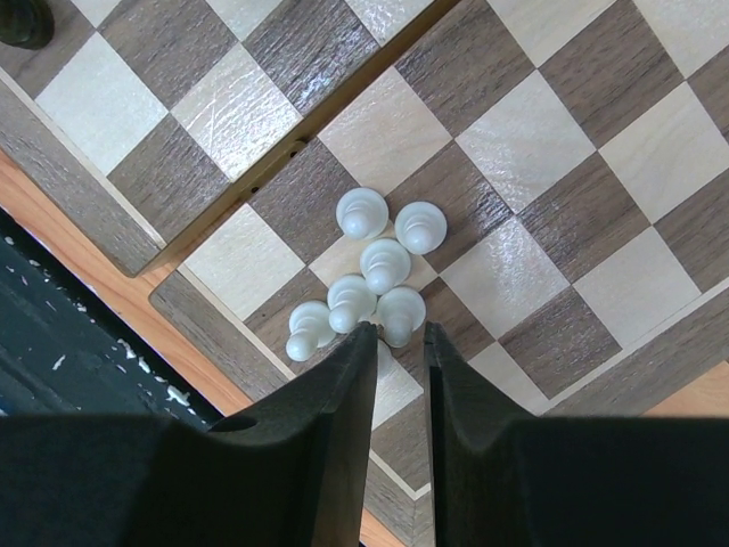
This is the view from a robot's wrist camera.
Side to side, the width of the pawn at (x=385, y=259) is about 1.5 centimeters.
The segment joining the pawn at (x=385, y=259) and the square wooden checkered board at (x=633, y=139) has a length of 8.2 centimeters.
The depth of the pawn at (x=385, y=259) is 15.0 centimeters.
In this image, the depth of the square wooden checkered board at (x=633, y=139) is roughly 14.4 centimeters.
